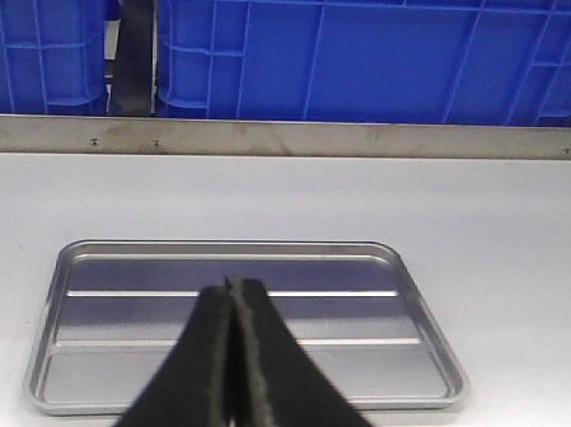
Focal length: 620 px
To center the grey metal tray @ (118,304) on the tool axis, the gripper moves 7 centimetres left and 15 centimetres down.
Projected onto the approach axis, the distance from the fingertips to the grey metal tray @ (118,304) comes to 24 centimetres.
